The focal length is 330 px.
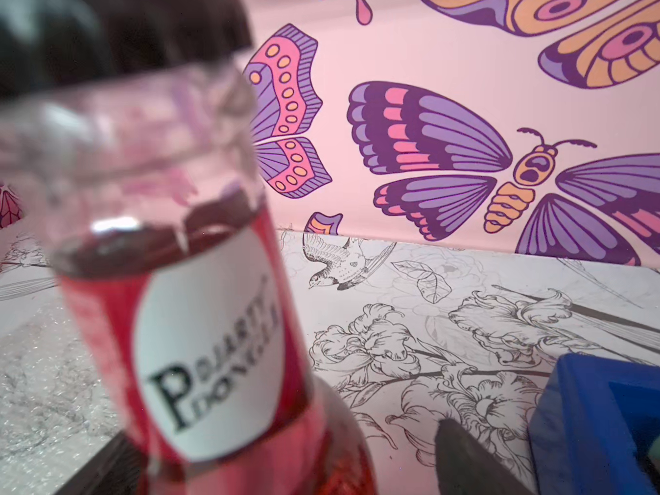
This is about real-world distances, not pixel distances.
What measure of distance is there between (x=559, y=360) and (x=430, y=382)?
85 millimetres

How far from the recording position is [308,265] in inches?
14.18

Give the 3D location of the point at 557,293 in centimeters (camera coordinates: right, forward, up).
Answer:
(18.9, 30.4, -3.7)

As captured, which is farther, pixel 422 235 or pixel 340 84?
pixel 422 235

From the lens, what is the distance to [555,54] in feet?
0.981

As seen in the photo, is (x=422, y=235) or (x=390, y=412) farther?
(x=422, y=235)

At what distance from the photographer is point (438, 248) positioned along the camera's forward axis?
36.9 centimetres

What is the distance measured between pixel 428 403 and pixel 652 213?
273mm

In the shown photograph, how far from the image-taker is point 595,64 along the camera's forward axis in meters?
0.296

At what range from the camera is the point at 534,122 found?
12.80 inches

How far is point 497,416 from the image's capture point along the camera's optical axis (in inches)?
8.60

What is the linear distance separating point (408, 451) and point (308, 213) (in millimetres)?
293

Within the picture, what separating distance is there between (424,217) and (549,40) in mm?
174

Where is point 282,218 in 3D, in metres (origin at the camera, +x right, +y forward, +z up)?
(-0.069, 0.454, 0.037)

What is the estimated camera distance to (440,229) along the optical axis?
0.397 metres

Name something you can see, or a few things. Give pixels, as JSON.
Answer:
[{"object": "blue plastic tape dispenser", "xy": [641, 448]}]

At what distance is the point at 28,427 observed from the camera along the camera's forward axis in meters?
0.215

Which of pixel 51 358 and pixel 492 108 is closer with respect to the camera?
pixel 51 358
